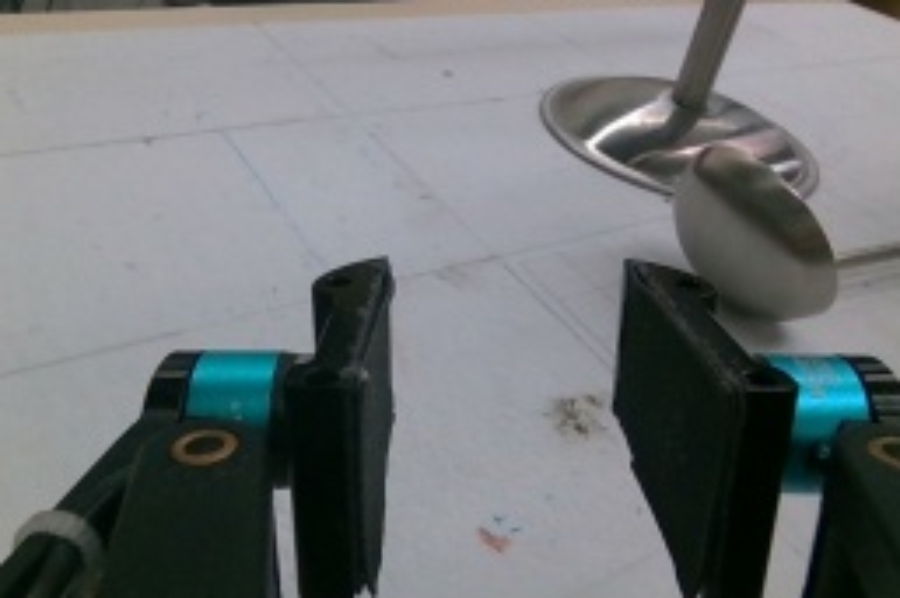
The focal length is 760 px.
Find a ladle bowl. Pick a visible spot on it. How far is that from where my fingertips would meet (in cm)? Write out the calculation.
Where the fingertips would meet: pixel (499, 336), depth ≈ 11.4 cm
Ladle bowl: pixel (754, 236), depth ≈ 25.5 cm
Ahead = object depth - fingertip depth = 25.5 - 11.4 = 14.1 cm
Right of the fingertips ≈ 9.8 cm
Down from the fingertips ≈ -2.4 cm
Straight-line distance = √(ahead² + right² + down²) = √(14.1² + 9.8² + (-2.4)²) = 17.3 cm
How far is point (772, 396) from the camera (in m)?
0.071
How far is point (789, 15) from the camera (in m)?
0.660
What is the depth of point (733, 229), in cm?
26.0
